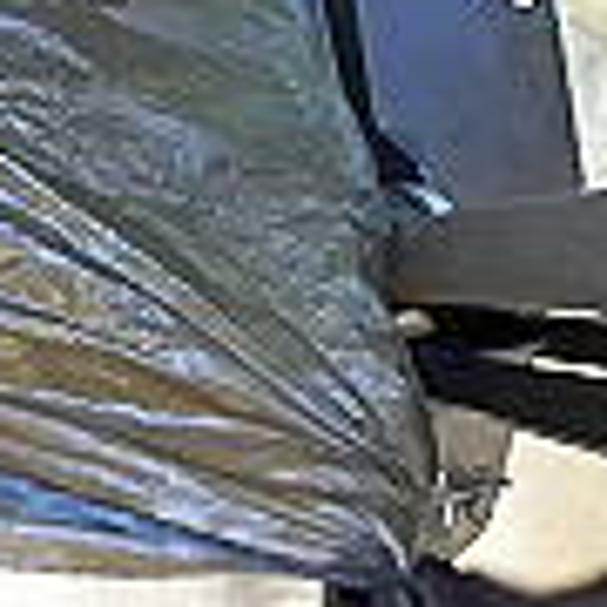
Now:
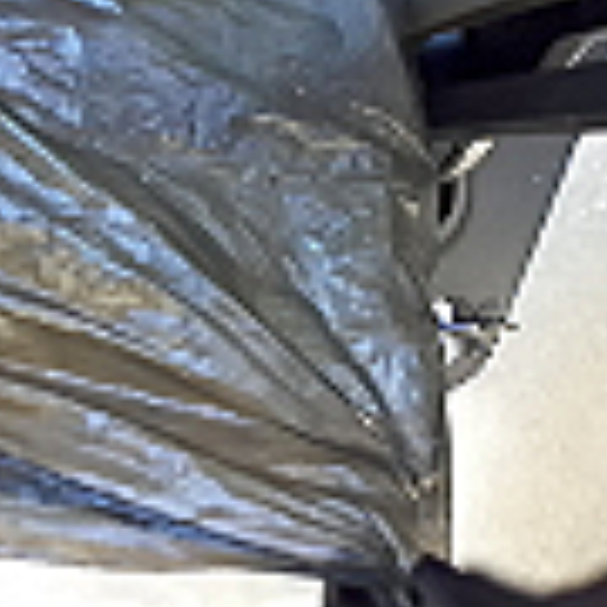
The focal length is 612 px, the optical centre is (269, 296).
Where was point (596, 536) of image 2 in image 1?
out of view
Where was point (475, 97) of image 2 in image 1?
[431, 353]
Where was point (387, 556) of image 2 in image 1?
moved
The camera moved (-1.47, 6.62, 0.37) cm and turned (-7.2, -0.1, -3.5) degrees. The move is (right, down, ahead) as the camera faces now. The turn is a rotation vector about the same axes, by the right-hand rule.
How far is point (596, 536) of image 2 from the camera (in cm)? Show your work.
Match in image 1: out of view, so can't triangulate
Depth ≈ 122.4 cm
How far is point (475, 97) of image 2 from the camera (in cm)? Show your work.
Match in image 1: (431, 353)
Lens distortion: small
Without the rotation = (431, 353) rotated by (7.2, 0.1, 3.5) degrees = (430, 286)
Shift in y = 286 − 97 = 189 px
Pixels from centre = 286 − 296 = -10 px
Depth = (focal length × move down − pixels from centre × move ahead) / shift = (612 × 6.62 − (-10) × 0.37) / 189 = (4051.44 − (-3.7)) / 189 = 4055.14 / 189 = 21.5 cm
